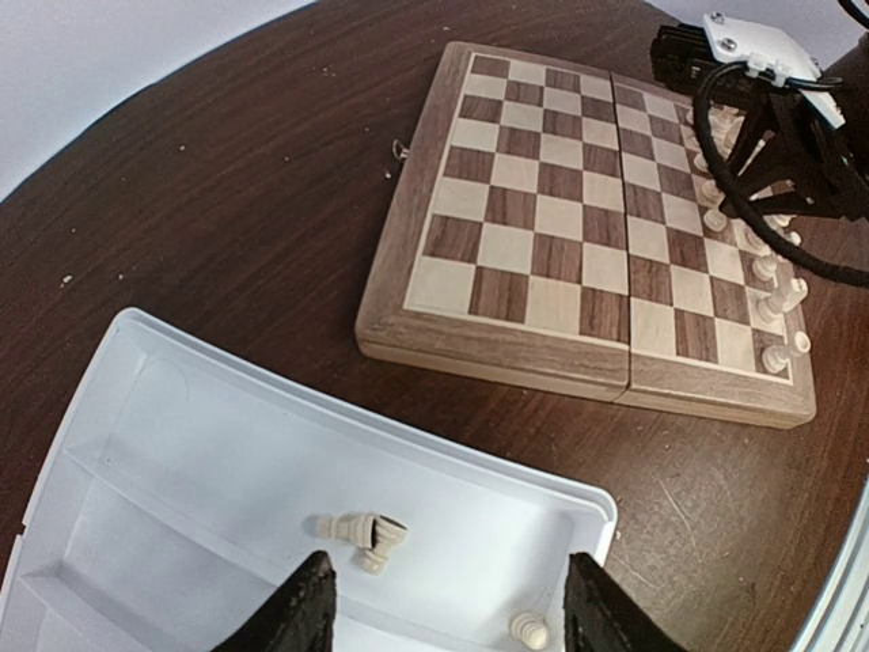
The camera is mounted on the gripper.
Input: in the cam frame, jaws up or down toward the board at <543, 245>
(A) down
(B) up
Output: B
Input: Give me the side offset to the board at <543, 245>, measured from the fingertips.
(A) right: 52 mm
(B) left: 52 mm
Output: A
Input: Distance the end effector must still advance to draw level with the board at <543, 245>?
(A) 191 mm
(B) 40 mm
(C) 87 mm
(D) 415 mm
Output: A
